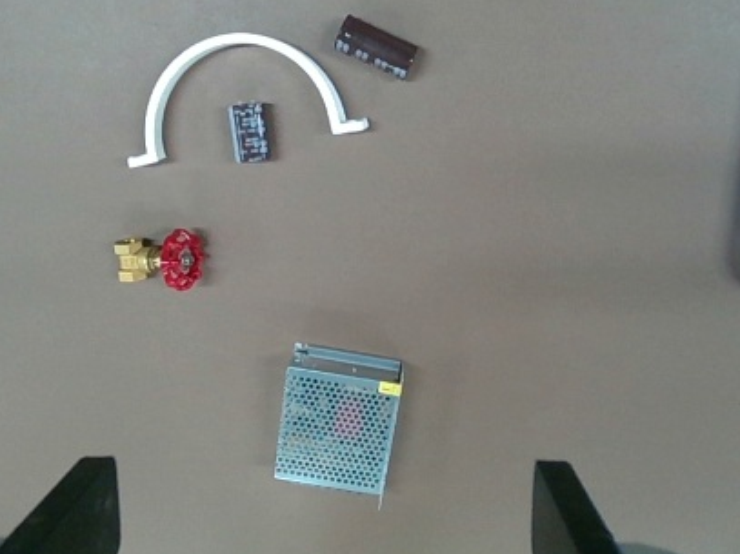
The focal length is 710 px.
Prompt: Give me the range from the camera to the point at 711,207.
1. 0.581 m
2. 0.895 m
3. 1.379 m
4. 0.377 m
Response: 1

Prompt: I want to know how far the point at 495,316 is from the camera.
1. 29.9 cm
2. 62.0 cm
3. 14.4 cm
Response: 2

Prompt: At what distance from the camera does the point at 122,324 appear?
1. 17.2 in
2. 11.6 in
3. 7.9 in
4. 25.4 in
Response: 4

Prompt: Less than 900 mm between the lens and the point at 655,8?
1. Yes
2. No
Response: 1

